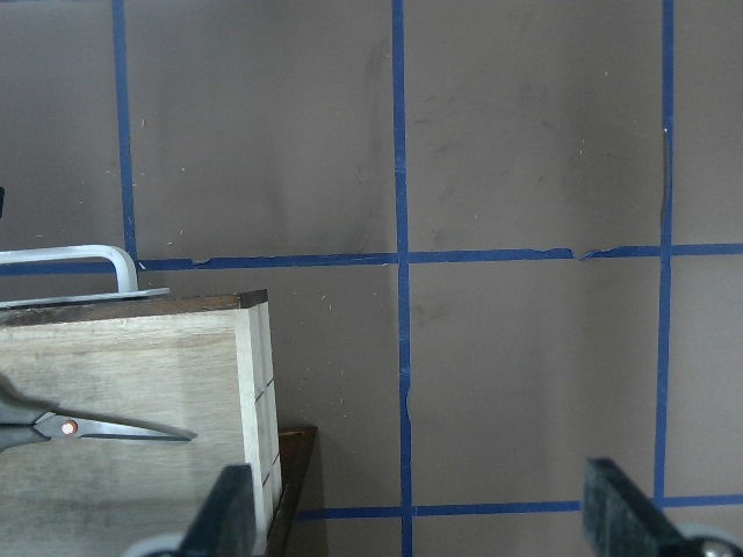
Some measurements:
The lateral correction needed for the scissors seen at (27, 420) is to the left.
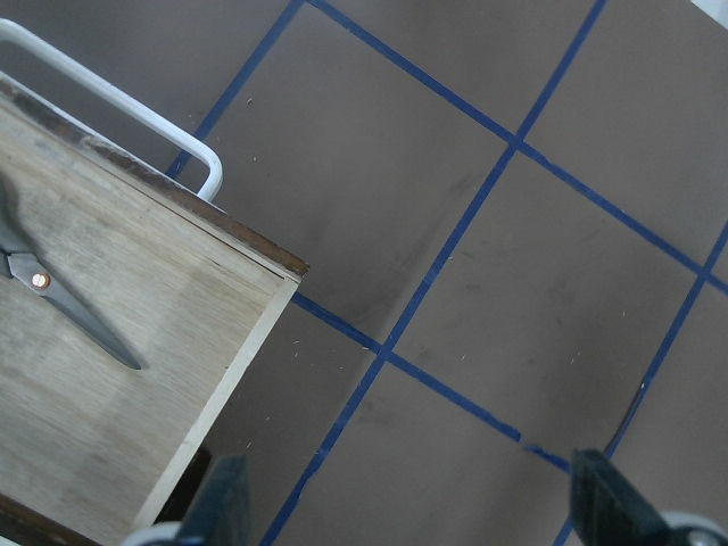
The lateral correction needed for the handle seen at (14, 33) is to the left.
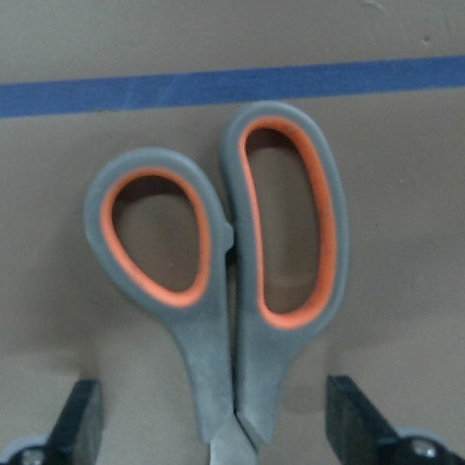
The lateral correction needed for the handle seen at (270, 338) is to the right.
